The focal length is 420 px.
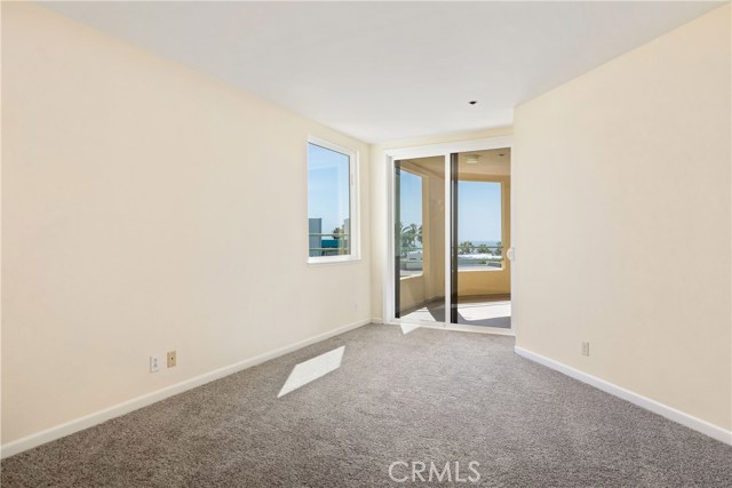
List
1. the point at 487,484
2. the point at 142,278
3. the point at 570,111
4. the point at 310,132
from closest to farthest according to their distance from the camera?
the point at 487,484 < the point at 142,278 < the point at 570,111 < the point at 310,132

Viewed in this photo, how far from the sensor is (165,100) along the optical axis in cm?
287

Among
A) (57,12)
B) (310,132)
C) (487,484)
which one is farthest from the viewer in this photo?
(310,132)

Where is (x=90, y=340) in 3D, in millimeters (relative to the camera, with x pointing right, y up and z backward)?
(-1595, -557, -2441)

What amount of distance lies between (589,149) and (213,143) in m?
2.84

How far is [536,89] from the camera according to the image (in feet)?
11.5

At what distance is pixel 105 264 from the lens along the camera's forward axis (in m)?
2.51

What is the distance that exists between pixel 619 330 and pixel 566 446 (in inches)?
43.0

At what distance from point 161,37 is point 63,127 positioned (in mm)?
787

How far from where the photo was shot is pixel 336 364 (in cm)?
365

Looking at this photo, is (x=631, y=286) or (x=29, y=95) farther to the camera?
(x=631, y=286)

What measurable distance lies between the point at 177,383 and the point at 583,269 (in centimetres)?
309

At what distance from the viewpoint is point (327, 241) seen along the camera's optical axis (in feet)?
15.7

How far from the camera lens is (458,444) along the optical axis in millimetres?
2223

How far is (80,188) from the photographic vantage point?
239 cm

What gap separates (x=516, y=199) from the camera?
14.4ft

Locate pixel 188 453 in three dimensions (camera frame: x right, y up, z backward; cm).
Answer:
(-90, -106, -213)

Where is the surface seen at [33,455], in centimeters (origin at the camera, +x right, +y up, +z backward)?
(-166, -106, -211)

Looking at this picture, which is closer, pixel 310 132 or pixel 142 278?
pixel 142 278

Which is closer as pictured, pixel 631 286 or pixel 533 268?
pixel 631 286

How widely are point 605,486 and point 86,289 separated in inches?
111

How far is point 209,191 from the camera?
127 inches

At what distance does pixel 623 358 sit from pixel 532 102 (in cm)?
225
